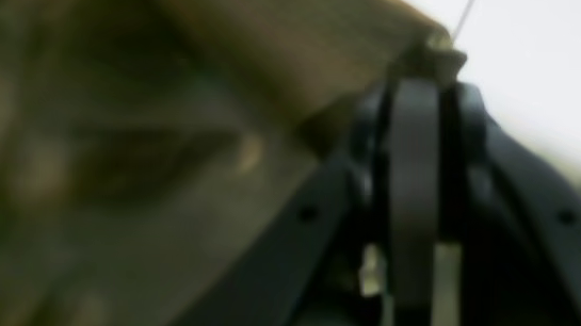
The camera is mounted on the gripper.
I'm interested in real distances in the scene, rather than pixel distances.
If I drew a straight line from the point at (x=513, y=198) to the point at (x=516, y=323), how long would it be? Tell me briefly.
That's roughly 1.8 centimeters.
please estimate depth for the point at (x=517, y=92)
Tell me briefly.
It's 20.6 centimeters away.
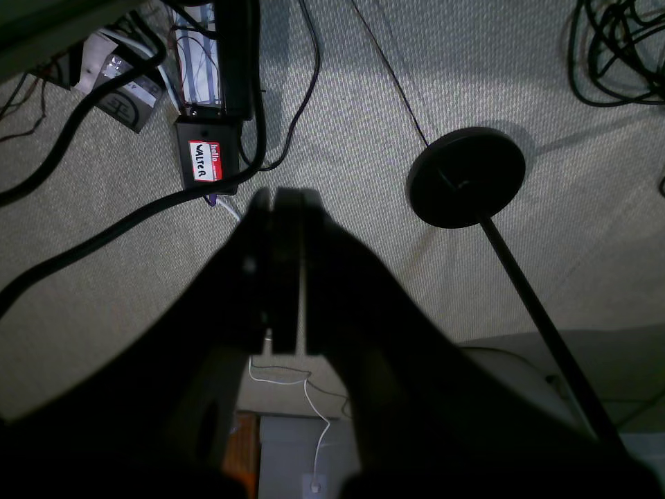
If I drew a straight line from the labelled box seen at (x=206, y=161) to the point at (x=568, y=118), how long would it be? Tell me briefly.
That's roughly 56.6 centimeters.
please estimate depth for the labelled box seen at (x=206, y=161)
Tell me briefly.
It's 54.9 centimeters away.
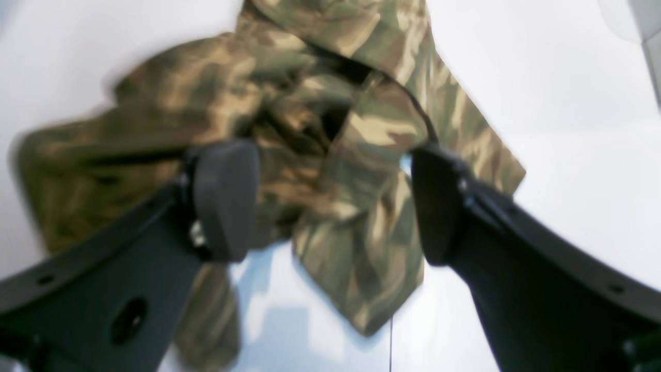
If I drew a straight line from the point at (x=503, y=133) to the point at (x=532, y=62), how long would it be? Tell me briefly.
That's roughly 9.0 centimeters.
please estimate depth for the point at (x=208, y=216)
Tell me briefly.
It's 8.0 centimeters away.
